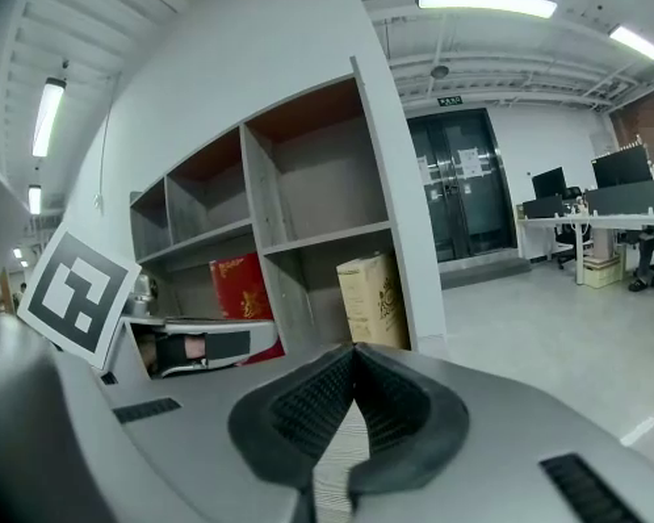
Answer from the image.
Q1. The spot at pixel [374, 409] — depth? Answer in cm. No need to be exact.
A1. 9 cm

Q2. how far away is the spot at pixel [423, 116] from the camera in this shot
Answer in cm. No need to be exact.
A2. 237 cm

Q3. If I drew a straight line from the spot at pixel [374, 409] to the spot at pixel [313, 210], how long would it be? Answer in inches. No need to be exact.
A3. 17 in

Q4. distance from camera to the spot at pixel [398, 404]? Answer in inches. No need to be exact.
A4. 3 in

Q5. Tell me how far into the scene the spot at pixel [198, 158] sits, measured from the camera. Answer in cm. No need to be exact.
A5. 43 cm

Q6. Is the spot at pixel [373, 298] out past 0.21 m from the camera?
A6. yes

